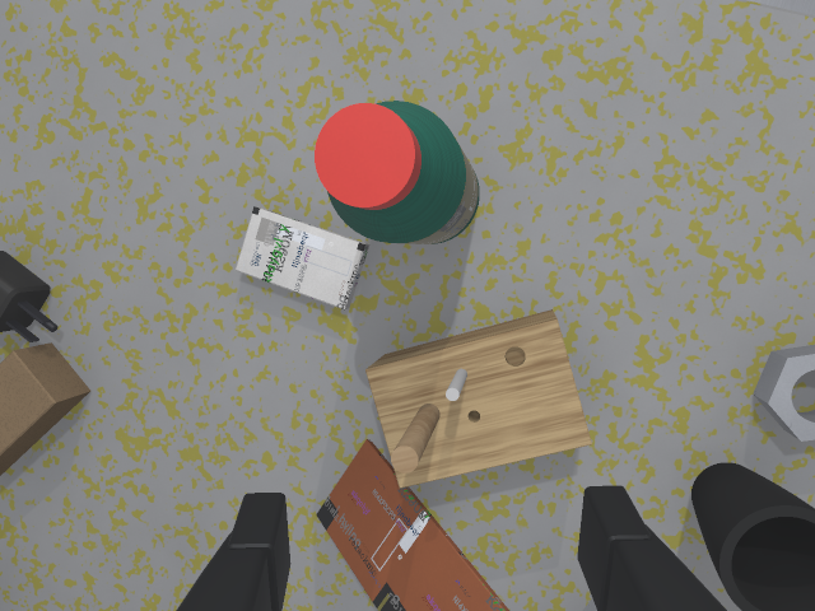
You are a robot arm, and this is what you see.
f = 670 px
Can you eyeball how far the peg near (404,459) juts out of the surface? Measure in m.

~0.066 meters

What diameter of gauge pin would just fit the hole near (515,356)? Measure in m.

~0.009 meters

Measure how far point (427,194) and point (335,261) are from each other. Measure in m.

~0.127 meters

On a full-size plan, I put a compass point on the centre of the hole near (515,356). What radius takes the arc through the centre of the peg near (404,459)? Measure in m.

~0.047 meters

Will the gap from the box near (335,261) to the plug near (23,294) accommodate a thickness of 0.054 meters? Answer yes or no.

yes

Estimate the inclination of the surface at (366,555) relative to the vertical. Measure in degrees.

~52 degrees

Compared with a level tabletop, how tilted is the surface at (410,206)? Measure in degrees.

~69 degrees

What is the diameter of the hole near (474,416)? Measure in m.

~0.005 meters

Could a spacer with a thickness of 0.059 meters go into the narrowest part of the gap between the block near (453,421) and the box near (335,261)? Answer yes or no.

no

